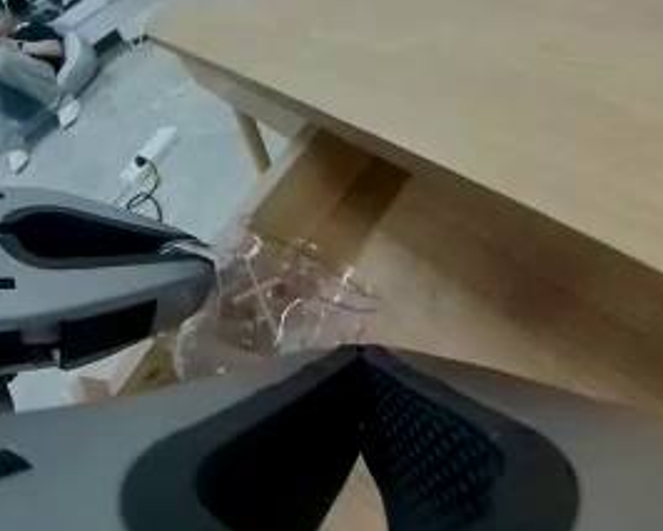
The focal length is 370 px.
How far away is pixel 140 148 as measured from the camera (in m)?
1.194

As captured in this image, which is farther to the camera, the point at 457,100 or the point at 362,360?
the point at 457,100

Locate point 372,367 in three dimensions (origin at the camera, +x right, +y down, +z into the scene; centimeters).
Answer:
(1.1, 2.9, 10.8)

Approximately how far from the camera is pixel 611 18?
0.433 ft

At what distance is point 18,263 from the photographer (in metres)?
0.117

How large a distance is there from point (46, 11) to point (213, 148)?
2472 mm

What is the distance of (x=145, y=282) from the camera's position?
14.5cm

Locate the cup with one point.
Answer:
(287, 282)

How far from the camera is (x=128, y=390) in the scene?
0.833ft

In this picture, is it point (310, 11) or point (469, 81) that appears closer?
point (469, 81)

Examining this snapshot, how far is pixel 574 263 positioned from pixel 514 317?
0.046 m

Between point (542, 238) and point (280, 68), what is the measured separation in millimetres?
179

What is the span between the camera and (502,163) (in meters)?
0.119

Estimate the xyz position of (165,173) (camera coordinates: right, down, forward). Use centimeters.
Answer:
(-49.0, -25.2, 104.5)

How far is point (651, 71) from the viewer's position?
11.0 centimetres

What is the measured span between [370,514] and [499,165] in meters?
0.201

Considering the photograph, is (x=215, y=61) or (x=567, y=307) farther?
(x=215, y=61)

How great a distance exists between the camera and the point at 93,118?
1552 mm
